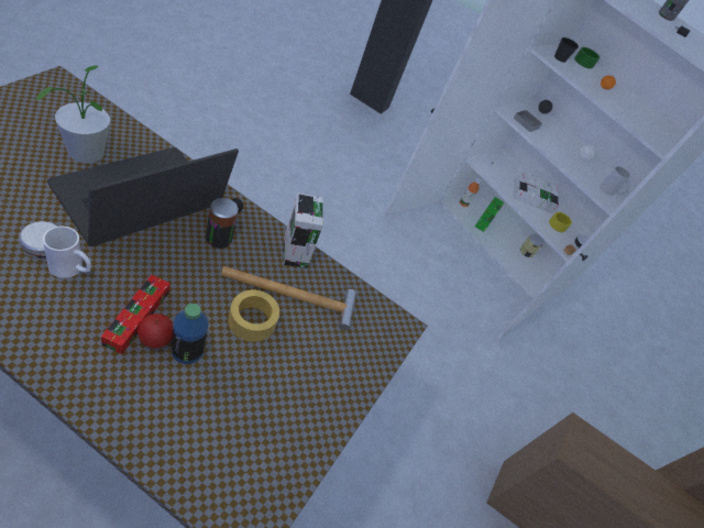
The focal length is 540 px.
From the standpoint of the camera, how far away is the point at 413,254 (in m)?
2.757

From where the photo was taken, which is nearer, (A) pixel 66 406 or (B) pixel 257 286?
(A) pixel 66 406

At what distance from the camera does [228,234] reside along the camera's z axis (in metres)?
1.331

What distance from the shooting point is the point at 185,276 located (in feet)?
4.212

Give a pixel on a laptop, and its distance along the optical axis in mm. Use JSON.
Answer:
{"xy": [141, 193], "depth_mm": 1193}

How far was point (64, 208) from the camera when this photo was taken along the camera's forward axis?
4.264ft

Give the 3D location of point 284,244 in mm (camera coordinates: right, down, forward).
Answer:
(-177, -50, 1419)

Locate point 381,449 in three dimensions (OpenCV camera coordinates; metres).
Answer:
(0.110, 0.701, 2.051)

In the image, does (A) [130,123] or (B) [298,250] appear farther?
(A) [130,123]

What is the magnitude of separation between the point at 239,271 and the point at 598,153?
2.019 meters

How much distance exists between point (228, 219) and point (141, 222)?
211mm

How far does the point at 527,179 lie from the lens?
276.5cm

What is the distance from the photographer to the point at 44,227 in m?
1.215

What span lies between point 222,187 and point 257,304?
1.087 feet

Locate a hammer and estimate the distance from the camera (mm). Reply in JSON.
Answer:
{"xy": [298, 294], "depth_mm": 1319}

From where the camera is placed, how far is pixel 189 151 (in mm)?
2755

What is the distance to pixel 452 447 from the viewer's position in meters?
2.144

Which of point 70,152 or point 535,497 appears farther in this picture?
point 535,497

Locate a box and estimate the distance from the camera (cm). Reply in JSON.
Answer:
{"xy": [135, 314], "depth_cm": 114.7}

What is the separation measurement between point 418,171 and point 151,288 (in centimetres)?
176.8
